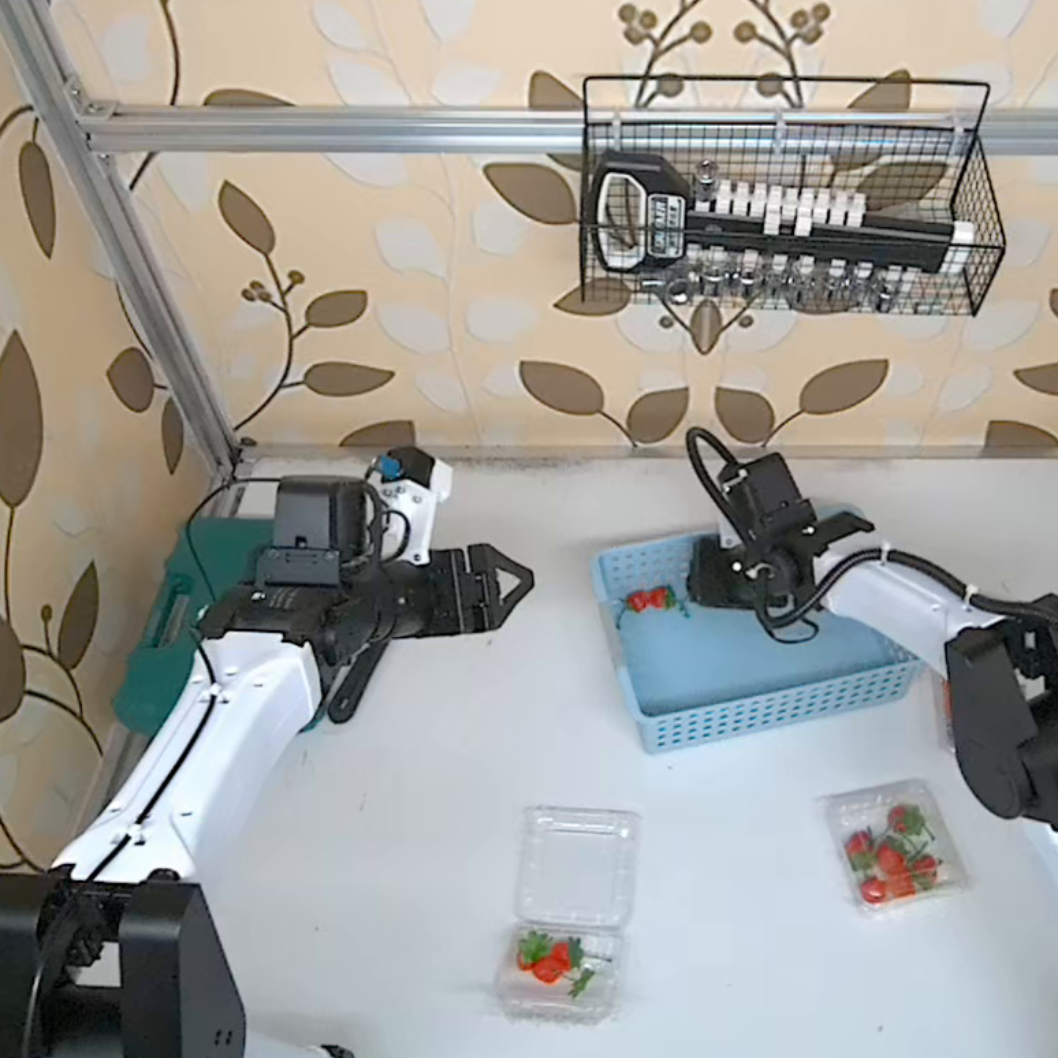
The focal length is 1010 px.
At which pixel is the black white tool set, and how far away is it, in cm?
(648, 222), 86.2 cm
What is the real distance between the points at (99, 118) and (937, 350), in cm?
88.8
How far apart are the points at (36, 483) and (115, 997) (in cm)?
60.7
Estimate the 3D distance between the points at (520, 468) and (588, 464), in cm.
8.4
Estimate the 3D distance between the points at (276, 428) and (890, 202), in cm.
77.5
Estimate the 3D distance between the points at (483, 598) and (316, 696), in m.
0.179
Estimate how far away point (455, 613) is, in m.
0.749
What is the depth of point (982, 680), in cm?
64.0
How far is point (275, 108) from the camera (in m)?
0.943
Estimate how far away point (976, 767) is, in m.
0.665
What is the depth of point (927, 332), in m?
1.145
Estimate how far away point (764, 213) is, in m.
0.837
